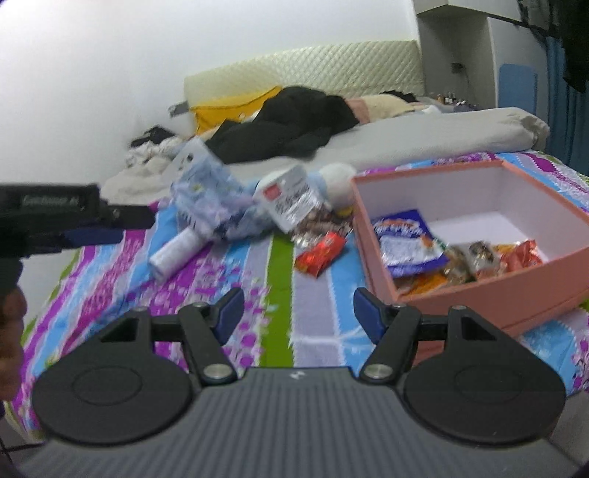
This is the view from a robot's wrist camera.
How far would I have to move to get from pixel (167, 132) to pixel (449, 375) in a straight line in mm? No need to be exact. approximately 2273 mm
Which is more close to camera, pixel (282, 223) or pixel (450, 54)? pixel (282, 223)
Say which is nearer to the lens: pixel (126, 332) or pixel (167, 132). pixel (126, 332)
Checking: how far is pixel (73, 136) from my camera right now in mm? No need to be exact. approximately 1054 mm
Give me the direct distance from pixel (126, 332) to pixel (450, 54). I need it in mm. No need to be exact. approximately 2469 mm
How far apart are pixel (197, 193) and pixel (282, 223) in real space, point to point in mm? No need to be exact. approximately 222 mm
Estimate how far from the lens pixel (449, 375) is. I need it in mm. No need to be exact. approximately 50 mm
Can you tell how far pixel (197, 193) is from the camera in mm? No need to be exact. approximately 592 mm
